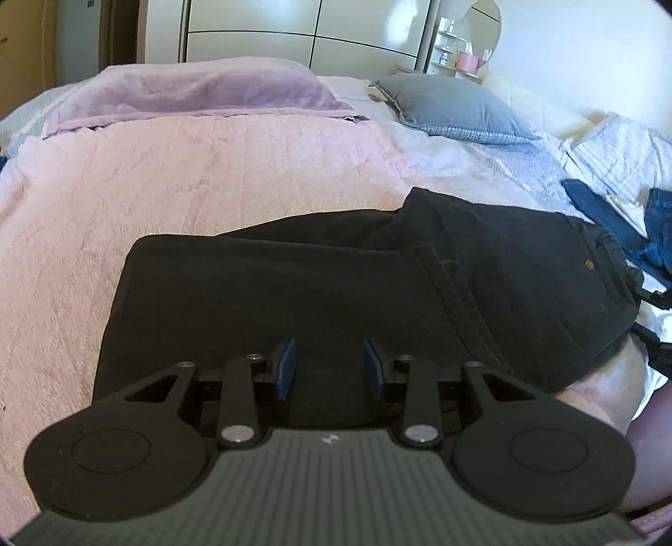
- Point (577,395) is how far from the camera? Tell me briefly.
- Roughly 196 millimetres.
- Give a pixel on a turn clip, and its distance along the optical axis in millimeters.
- I can't answer that: there isn't a turn clip in the photo.
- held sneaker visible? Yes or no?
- no
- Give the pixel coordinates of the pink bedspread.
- (210,177)
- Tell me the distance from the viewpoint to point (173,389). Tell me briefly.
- The depth is 74 millimetres.
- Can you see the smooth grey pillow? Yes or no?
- yes
